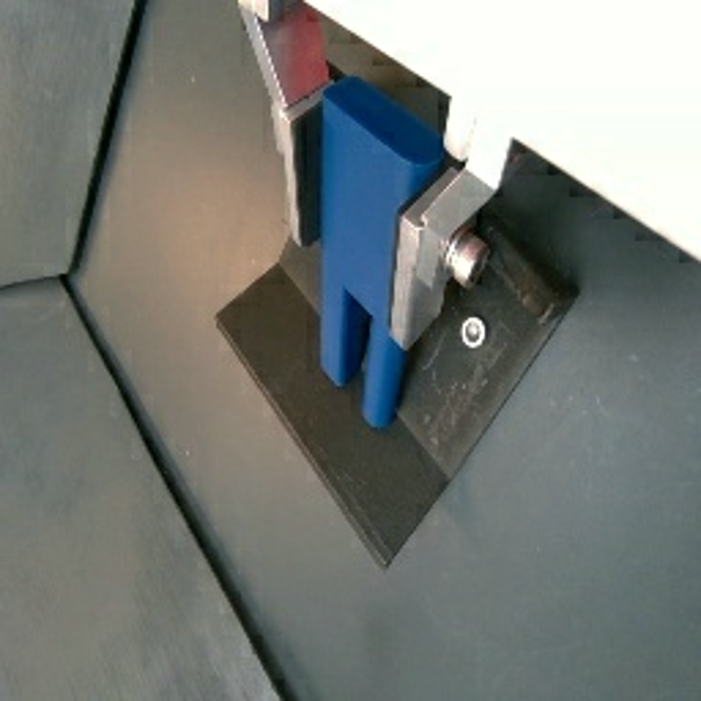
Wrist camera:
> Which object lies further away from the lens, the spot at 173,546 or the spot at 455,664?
spot at 173,546
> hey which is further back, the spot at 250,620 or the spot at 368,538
spot at 250,620
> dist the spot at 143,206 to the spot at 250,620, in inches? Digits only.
8.6
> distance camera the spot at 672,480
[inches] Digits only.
5.9
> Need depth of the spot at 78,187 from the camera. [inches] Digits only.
12.4
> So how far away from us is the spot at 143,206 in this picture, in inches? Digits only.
11.6
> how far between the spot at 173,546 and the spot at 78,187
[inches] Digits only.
8.3
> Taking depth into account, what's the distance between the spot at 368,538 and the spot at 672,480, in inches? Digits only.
4.4
